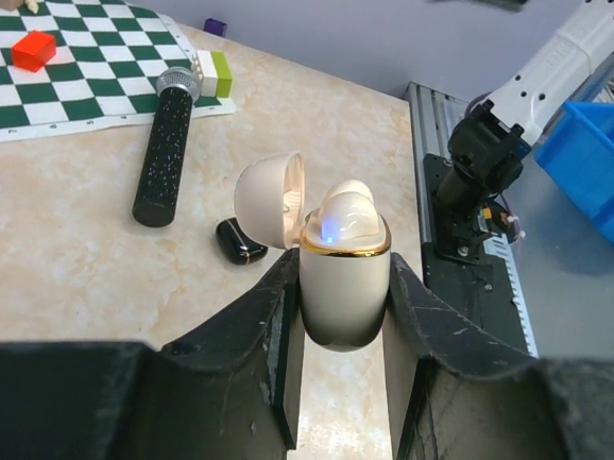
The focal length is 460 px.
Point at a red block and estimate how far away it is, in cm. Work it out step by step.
Position in the image: (35, 48)
Edge pixels: (18, 66), (50, 34)
Apparent span = √((50 − 18)² + (66 − 34)²) = 45 px
Actual span ≈ 5.6 cm
Depth = focal length × actual span / apparent span = 460 × 5.6 / 45 = 57.2 cm
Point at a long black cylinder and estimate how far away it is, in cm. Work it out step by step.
Position in the image: (164, 157)
Edge pixels: (146, 154), (183, 160)
Apparent span = √((183 − 146)² + (160 − 154)²) = 37 px
Actual span ≈ 3.7 cm
Depth = focal length × actual span / apparent span = 460 × 3.7 / 37 = 46.0 cm
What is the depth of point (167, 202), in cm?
44.0
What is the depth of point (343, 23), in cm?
78.7
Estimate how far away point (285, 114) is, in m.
0.658
